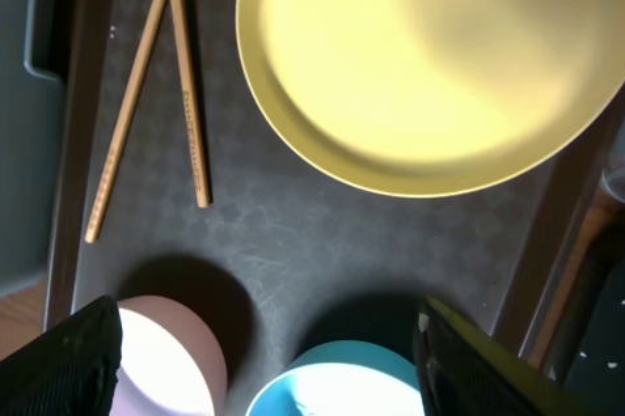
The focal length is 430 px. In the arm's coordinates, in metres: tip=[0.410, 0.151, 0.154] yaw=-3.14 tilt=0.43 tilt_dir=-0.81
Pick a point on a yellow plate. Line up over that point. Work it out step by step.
Yellow plate: at (439, 56)
Spot straight below the gripper: (347, 209)
Error right in the image ≈ 0.045 m
Error up in the image ≈ 0.084 m
Image right, in the arm's axes = (cos(yaw), sin(yaw)) = (cos(-3.14), sin(-3.14)) = (-1.000, -0.002)
Image up, in the arm's axes = (-sin(yaw), cos(yaw)) = (0.002, -1.000)
Move = error right × image right + error up × image up = 0.045 × (-1.000, -0.002) + 0.084 × (0.002, -1.000) = (-0.045, -0.084) m
New position = tip + move = (0.410, 0.151) + (-0.045, -0.084) = (0.365, 0.067) m
Length of the move = √((-0.045)² + (-0.084)²) = 0.095 m
Lined up to begin with (within 0.02 m)? 0.095 ≥ 0.02, so no
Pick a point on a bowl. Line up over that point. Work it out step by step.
Bowl: at (354, 364)
Spot straight below the gripper: (347, 209)
Error right in the image ≈ 0.011 m
Error up in the image ≈ -0.074 m
Image right, in the arm's axes = (cos(yaw), sin(yaw)) = (cos(-3.14), sin(-3.14)) = (-1.000, -0.002)
Image up, in the arm's axes = (-sin(yaw), cos(yaw)) = (0.002, -1.000)
Move = error right × image right + error up × image up = 0.011 × (-1.000, -0.002) + (-0.074) × (0.002, -1.000) = (-0.011, 0.074) m
New position = tip + move = (0.410, 0.151) + (-0.011, 0.074) = (0.399, 0.225) m
Length of the move = √((-0.011)² + 0.074²) = 0.075 m
Lined up to begin with (within 0.02 m)? 0.075 ≥ 0.02, so no
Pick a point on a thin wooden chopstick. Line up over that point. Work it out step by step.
Thin wooden chopstick: at (156, 8)
Spot straight below the gripper: (347, 209)
Error right in the image ≈ -0.118 m
Error up in the image ≈ 0.119 m
Image right, in the arm's axes = (cos(yaw), sin(yaw)) = (cos(-3.14), sin(-3.14)) = (-1.000, -0.002)
Image up, in the arm's axes = (-sin(yaw), cos(yaw)) = (0.002, -1.000)
Move = error right × image right + error up × image up = -0.118 × (-1.000, -0.002) + 0.119 × (0.002, -1.000) = (0.118, -0.119) m
New position = tip + move = (0.410, 0.151) + (0.118, -0.119) = (0.528, 0.032) m
Length of the move = √(0.118² + (-0.119)²) = 0.168 m
Lined up to begin with (within 0.02 m)? 0.168 ≥ 0.02, so no
